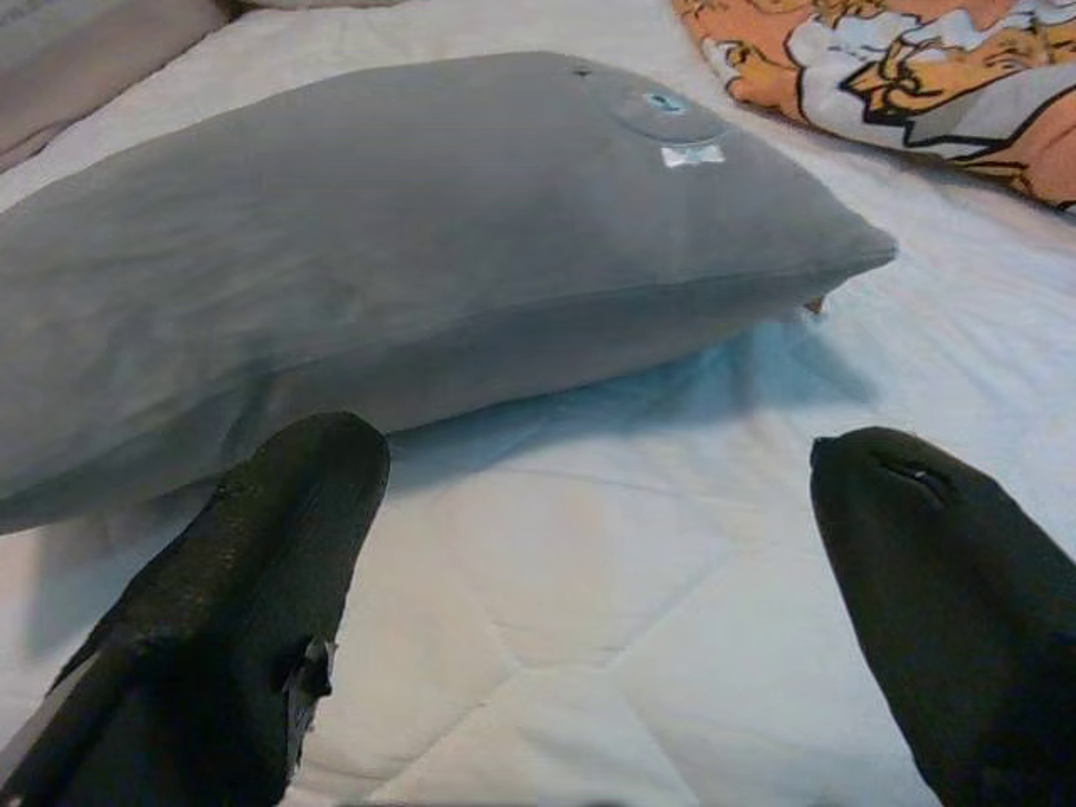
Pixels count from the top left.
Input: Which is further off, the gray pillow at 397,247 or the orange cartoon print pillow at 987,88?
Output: orange cartoon print pillow
